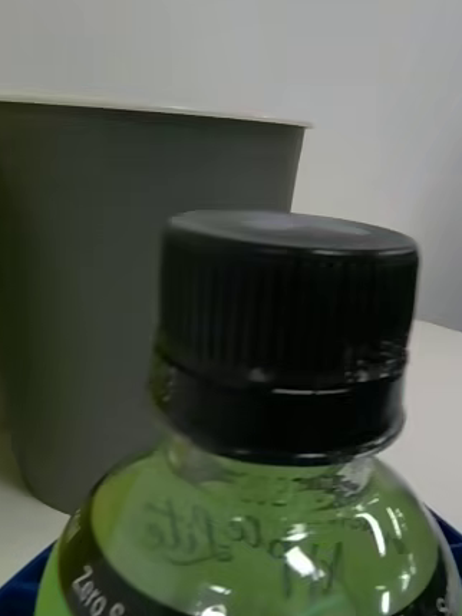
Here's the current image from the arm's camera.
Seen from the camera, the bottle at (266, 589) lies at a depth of 7.6 centimeters.
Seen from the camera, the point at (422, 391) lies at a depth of 53.5 centimeters.
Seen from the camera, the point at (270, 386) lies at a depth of 7.8 centimeters.
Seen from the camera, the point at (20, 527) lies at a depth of 32.3 centimeters.
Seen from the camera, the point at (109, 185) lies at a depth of 25.8 centimeters.
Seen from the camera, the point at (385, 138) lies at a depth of 66.1 centimeters.
